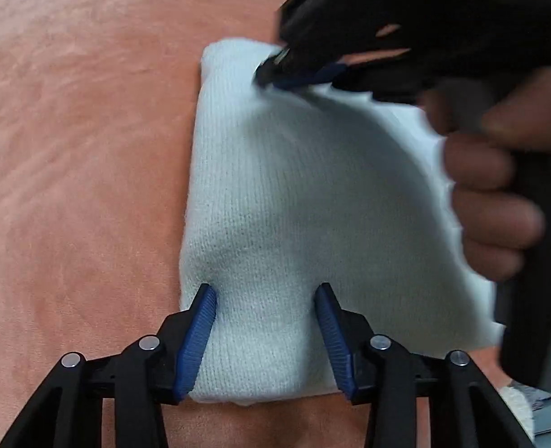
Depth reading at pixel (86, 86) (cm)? 17.9 centimeters
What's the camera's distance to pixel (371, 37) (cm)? 7.0 centimeters
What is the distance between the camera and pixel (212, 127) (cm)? 15.8 centimeters
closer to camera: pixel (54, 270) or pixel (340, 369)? pixel (340, 369)
